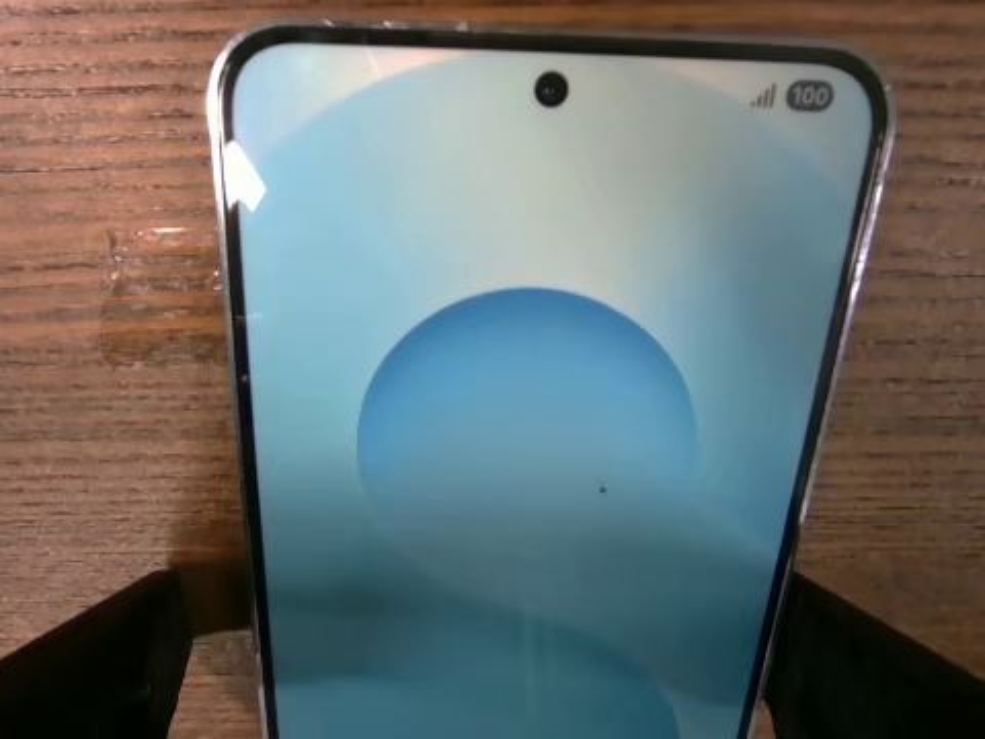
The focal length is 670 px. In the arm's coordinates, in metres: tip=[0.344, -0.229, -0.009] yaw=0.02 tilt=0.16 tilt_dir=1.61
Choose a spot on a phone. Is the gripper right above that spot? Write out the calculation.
Phone: pixel (546, 216)
Where the gripper would land: (470, 607)
Error right in the image ≈ 0.008 m
Error up in the image ≈ 0.055 m
Image right, in the arm's axes = (cos(yaw), sin(yaw)) = (cos(0.02), sin(0.02)) = (1.000, 0.020)
Image up, in the arm's axes = (-sin(yaw), cos(yaw)) = (-0.020, 1.000)
Move = error right × image right + error up × image up = 0.008 × (1.000, 0.020) + 0.055 × (-0.020, 1.000) = (0.007, 0.055) m
Target = tip + move = (0.344, -0.229) + (0.007, 0.055) = (0.351, -0.174) m
Distance to move = √(0.007² + 0.055²) = 0.055 m
Lined up (within 0.02 m)? 0.055 ≥ 0.02, so no
